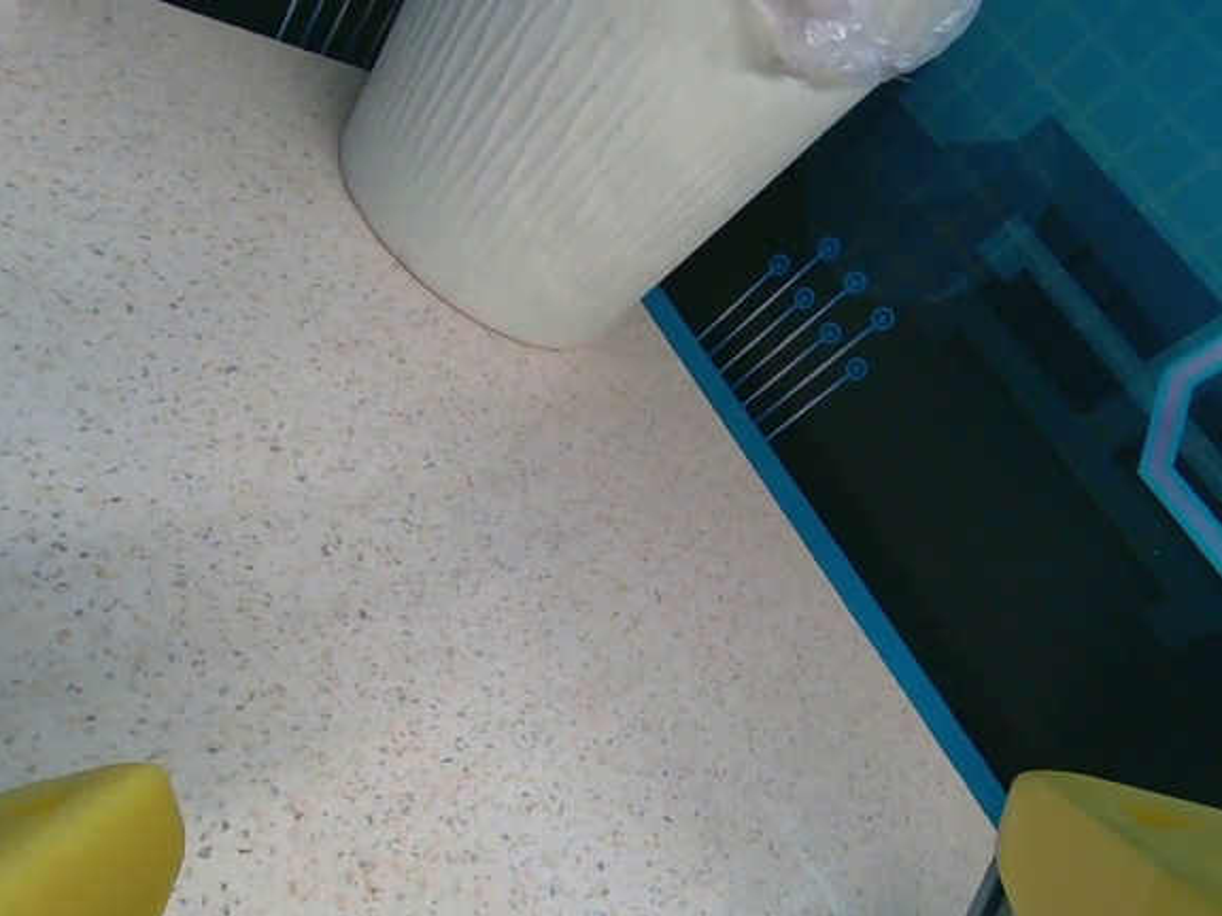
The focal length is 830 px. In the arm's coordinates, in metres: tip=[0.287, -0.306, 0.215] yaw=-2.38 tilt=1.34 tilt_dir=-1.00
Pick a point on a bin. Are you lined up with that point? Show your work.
Bin: pixel (555, 149)
Going straight down, the gripper lands: below the image
Offset right in the image ≈ 0.032 m
Offset up in the image ≈ 0.393 m
Image right, in the arm's axes = (cos(yaw), sin(yaw)) = (cos(-2.38), sin(-2.38)) = (-0.724, -0.690)
Image up, in the arm's axes = (-sin(yaw), cos(yaw)) = (0.690, -0.724)
Move = offset right * image right + offset up * image up = 0.032 * (-0.724, -0.690) + 0.393 * (0.690, -0.724) = (0.248, -0.307) m
Target = tip + move = (0.287, -0.306) + (0.248, -0.307) = (0.535, -0.613) m
Length of the move = sqrt(0.248^2 + (-0.307)^2) = 0.395 m
Lined up (within 0.02 m)? 0.395 >= 0.02, so no
